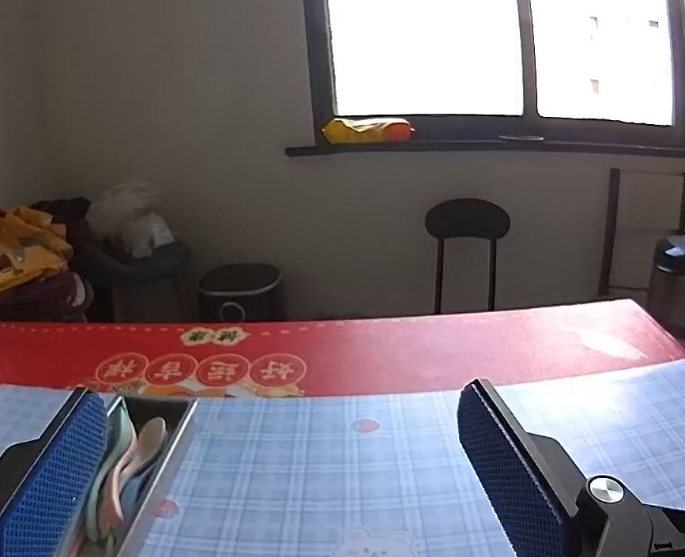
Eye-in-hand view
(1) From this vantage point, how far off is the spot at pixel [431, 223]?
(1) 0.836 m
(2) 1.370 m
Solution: 2
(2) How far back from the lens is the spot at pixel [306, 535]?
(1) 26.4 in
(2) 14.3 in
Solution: 2
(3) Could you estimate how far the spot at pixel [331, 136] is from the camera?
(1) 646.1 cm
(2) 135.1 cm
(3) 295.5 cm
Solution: 2
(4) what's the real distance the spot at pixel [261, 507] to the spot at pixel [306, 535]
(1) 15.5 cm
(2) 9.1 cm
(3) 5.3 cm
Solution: 3
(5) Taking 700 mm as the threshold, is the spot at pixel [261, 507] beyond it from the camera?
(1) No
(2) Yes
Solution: 1
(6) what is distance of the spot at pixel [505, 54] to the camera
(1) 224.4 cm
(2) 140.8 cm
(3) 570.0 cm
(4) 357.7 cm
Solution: 2
